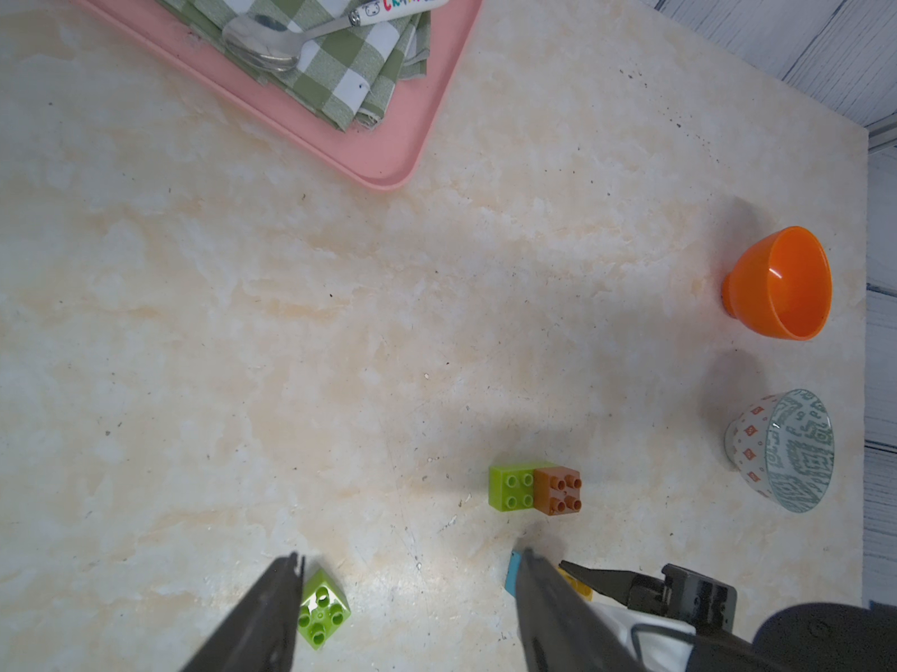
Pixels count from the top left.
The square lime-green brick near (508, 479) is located 0.232 meters from the end effector's fingertips.
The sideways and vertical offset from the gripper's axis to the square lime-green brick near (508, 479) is 0.089 meters to the right and 0.135 meters down.
